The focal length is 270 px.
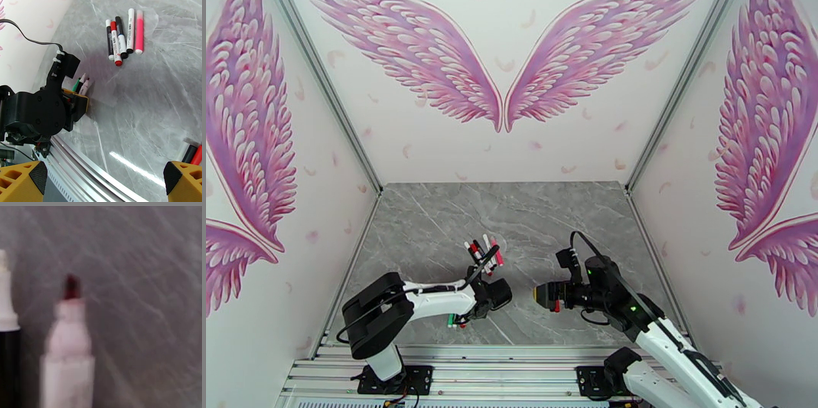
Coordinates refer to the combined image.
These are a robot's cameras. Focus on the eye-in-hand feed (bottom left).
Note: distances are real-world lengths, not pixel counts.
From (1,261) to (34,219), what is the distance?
0.019m

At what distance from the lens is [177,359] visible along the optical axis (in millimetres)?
87

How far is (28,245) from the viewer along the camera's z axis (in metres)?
0.092

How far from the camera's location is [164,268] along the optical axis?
0.085m

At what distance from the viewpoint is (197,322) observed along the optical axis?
0.085 m

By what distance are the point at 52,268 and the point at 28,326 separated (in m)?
0.023

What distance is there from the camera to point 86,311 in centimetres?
9.1

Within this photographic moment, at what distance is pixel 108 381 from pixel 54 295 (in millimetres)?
36

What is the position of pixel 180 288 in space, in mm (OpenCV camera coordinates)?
(26, -6, 85)

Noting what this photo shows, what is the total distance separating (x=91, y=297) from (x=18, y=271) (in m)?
0.028

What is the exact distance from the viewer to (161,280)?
0.085 meters

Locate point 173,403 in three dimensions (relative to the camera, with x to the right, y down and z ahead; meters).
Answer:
(0.026, 0.034, 0.089)

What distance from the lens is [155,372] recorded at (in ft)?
0.292

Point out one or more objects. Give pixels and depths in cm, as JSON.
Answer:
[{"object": "white pen", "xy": [67, 375], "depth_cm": 7.9}, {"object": "black pen", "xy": [1, 349], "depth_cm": 8.6}]

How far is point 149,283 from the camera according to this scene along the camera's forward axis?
0.086m
